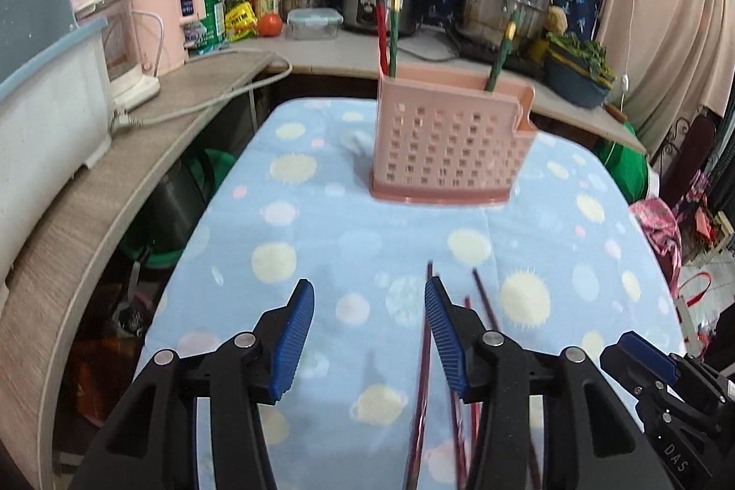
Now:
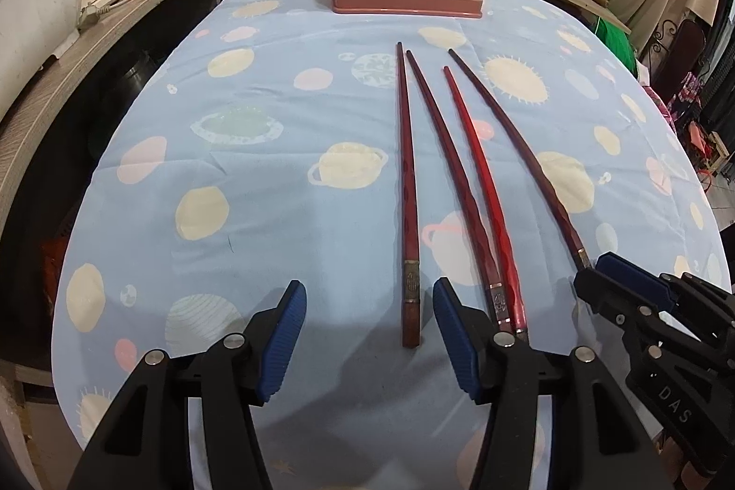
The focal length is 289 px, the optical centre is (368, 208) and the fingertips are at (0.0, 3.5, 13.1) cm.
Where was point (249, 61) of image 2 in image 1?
[292, 266]
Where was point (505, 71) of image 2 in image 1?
[518, 292]
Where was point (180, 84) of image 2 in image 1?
[225, 273]
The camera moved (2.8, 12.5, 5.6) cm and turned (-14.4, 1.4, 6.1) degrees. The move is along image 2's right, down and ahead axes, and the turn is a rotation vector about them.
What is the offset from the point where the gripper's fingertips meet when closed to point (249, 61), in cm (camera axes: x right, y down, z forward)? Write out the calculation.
In image 1: (292, 266)
Lens distortion: too large to triangulate
Depth by eye ≈ 21.5 cm
Right of the camera ≈ -10.5 cm
Down from the camera ≈ -13.0 cm
From the fingertips = (right, down, depth) - fingertips = (-10.5, -13.0, 21.5) - (0.0, 3.5, 13.1) = (-10.5, -16.5, 8.4) cm
Between the fingers? no
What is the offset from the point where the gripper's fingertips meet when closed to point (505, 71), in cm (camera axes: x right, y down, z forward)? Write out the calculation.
In image 1: (518, 292)
Lens distortion: too large to triangulate
Depth by eye ≈ 21.9 cm
Right of the camera ≈ 12.4 cm
Down from the camera ≈ -12.4 cm
From the fingertips = (right, down, depth) - fingertips = (12.4, -12.4, 21.9) - (0.0, 3.5, 13.1) = (12.4, -15.9, 8.8) cm
Between the fingers? no
